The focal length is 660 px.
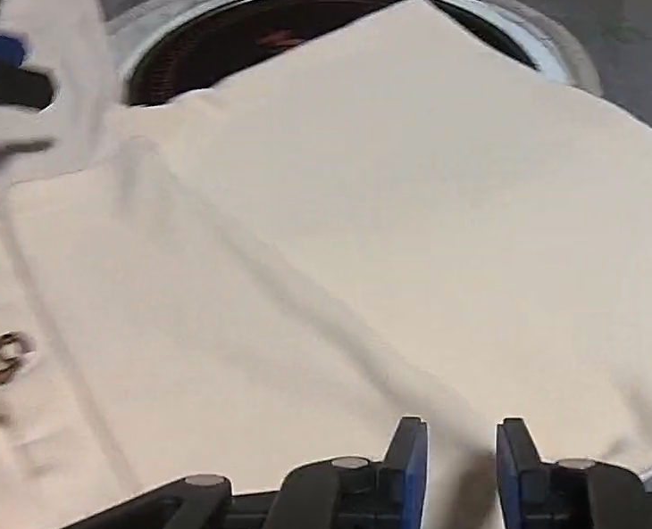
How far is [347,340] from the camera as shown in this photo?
0.21 metres

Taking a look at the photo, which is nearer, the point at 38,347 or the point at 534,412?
the point at 534,412

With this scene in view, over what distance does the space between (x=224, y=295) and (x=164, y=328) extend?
2.3 centimetres

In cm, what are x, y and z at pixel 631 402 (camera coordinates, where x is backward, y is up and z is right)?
(-19.9, -4.6, 9.9)

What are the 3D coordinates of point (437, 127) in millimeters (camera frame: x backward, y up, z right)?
(-315, 67, 53)

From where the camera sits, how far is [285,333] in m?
0.21

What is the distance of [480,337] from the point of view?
22.2 centimetres

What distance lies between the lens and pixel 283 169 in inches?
11.49

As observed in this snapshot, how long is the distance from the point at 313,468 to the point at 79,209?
0.19 metres

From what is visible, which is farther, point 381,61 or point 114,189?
point 381,61

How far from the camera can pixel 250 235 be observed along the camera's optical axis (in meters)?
0.25

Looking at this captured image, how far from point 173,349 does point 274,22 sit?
276 mm

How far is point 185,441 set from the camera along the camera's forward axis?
189 mm

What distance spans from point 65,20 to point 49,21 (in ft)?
0.05

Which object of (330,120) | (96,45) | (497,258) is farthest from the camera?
(96,45)

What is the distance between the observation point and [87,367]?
0.21 meters

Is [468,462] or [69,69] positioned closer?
[468,462]

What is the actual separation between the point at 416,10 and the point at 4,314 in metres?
0.30

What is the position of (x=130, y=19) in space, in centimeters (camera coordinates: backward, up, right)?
(-42.6, 16.7, -14.1)

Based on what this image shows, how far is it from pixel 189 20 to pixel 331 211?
22.9 cm

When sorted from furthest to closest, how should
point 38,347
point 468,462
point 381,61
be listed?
1. point 381,61
2. point 38,347
3. point 468,462

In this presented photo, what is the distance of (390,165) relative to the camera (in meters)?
0.29

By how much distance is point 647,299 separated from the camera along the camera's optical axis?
0.756ft
